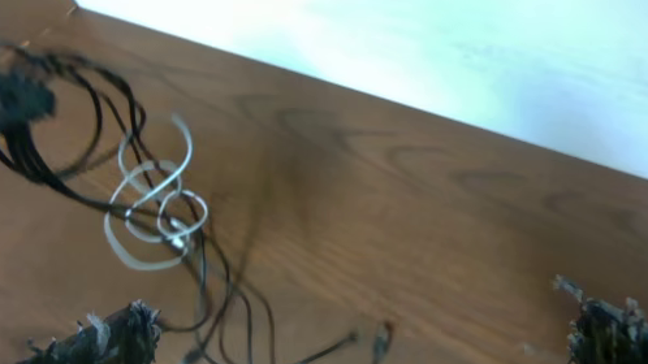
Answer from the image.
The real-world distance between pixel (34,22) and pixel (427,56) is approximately 84 cm.
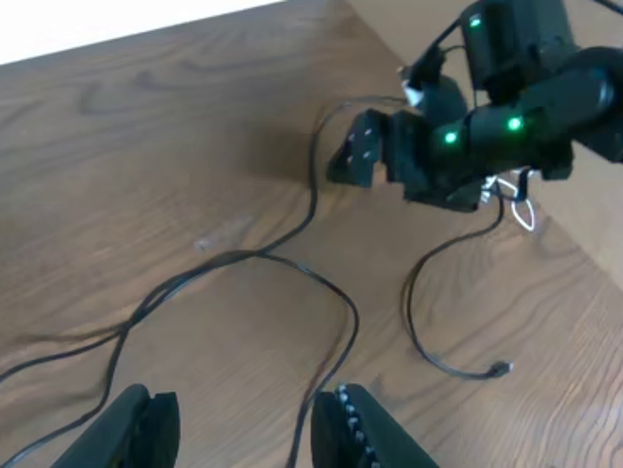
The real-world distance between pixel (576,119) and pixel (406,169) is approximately 15 cm.
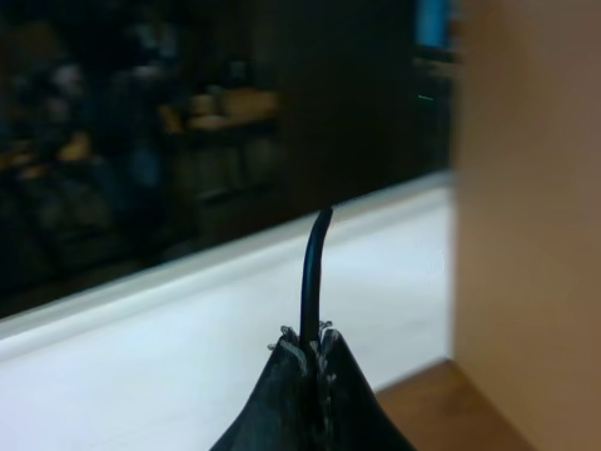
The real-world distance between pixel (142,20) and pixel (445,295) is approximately 192 cm.
